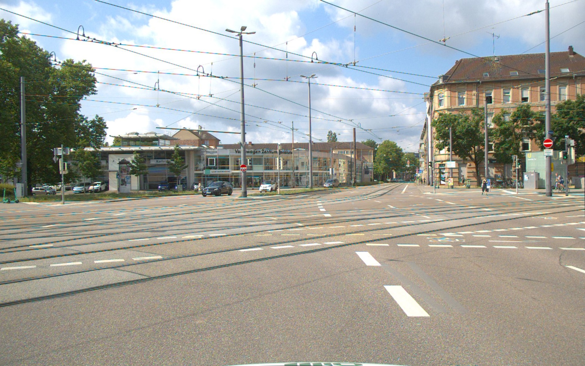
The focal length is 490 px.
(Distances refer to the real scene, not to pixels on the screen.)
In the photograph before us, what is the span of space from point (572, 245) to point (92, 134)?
6319 centimetres

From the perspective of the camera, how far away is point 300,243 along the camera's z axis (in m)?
11.0

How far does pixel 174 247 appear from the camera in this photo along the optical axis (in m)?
10.8

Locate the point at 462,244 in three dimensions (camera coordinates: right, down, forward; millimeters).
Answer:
(3665, 1355, 10875)

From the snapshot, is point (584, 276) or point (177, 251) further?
point (177, 251)

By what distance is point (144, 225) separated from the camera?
16507 mm

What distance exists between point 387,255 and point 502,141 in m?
66.8

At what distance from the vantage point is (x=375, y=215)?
63.2ft

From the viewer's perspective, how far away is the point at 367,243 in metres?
11.1

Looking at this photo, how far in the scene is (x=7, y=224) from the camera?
18092 mm

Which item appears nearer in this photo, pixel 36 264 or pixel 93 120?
pixel 36 264

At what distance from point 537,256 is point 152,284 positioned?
7046 mm

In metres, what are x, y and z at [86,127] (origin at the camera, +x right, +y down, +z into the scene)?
(-26.82, -6.40, 62.68)

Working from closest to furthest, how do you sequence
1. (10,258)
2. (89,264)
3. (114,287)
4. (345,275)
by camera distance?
(114,287), (345,275), (89,264), (10,258)

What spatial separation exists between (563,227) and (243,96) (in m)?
31.9

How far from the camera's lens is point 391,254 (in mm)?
9481

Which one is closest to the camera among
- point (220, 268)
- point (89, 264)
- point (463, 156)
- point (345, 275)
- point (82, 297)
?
point (82, 297)

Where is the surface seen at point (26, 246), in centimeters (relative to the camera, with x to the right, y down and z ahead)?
(-638, 149, 1161)

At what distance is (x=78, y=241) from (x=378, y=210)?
44.2ft

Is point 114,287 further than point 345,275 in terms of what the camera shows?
No

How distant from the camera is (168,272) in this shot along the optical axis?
7.82 meters

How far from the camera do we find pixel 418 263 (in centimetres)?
858

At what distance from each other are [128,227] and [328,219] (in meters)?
6.79
